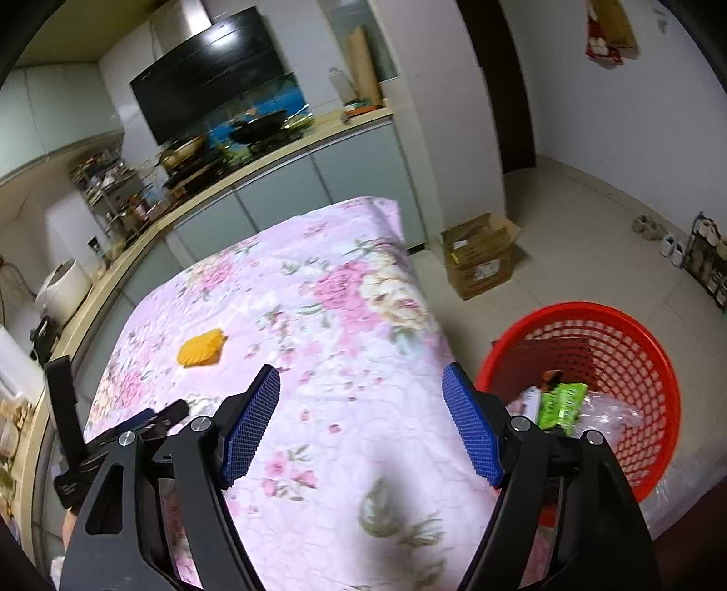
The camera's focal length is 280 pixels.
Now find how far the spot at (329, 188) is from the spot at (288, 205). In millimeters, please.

194 mm

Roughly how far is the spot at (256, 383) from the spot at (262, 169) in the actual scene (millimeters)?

1171 mm

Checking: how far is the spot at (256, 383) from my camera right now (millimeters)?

97 mm

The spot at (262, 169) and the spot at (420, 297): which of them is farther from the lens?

the spot at (262, 169)

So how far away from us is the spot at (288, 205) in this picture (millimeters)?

1156 mm

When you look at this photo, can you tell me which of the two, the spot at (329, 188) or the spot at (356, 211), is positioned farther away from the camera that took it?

the spot at (329, 188)

